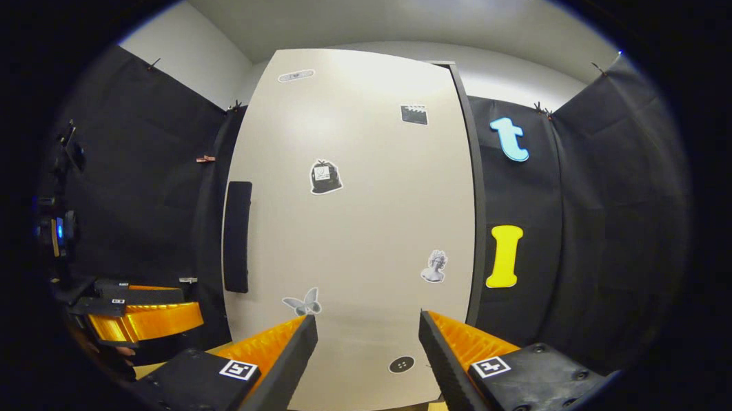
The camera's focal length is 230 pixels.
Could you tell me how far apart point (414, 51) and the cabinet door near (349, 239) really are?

around 1.692 m

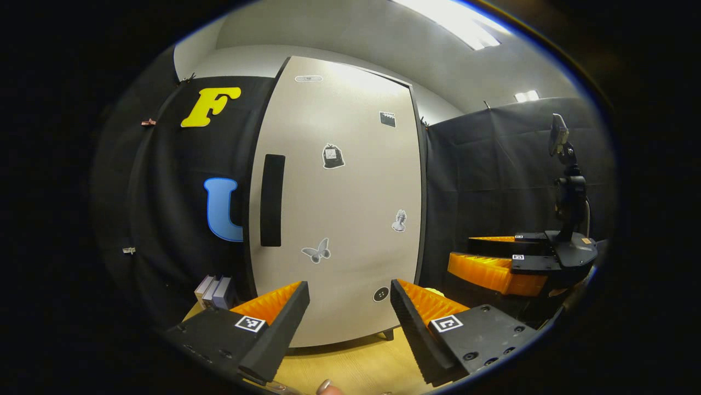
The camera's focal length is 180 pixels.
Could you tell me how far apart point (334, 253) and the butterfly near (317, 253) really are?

around 0.034 m

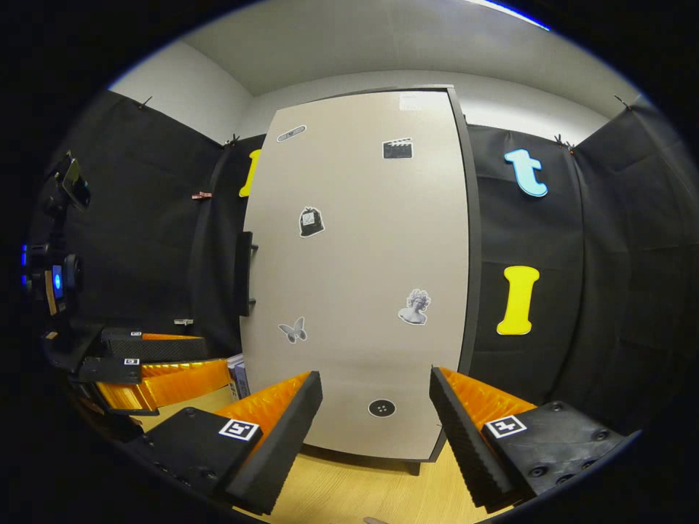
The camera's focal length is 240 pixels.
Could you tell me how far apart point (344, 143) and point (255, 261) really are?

around 0.257 m

